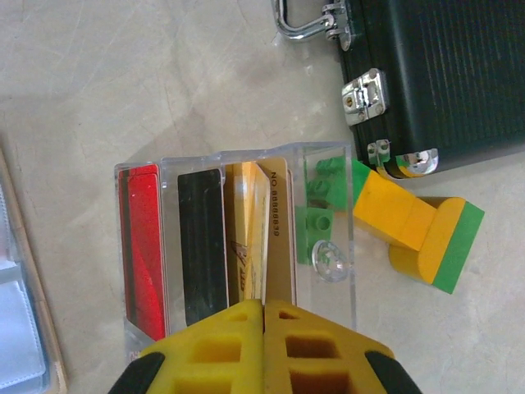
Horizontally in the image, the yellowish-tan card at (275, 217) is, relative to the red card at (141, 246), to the right.
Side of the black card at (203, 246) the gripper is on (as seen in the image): right
